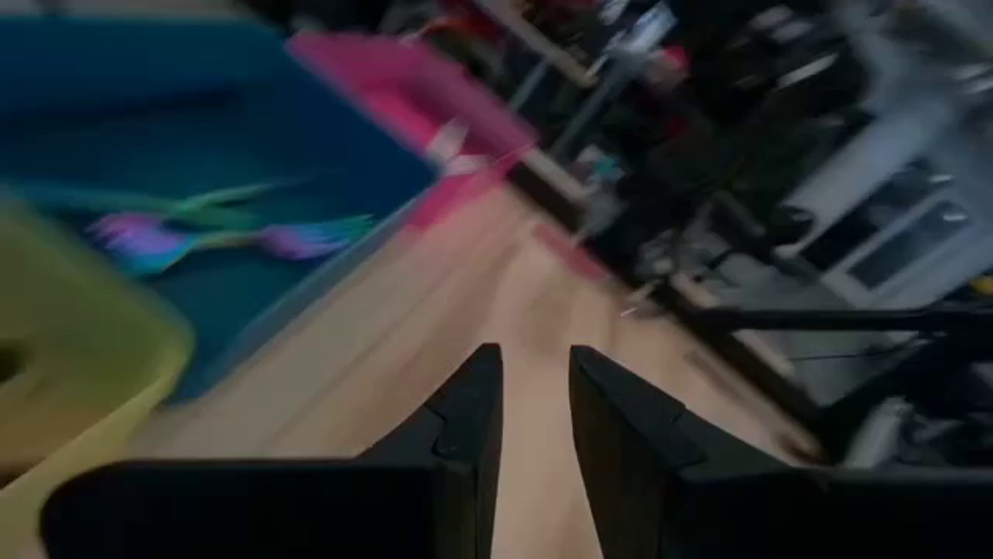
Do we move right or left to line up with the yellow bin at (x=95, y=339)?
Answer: Left.
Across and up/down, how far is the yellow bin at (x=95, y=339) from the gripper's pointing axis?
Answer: 15.7 centimeters to the left and 2.5 centimeters down.
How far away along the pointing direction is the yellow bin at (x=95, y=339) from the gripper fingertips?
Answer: Roughly 6.5 centimeters.
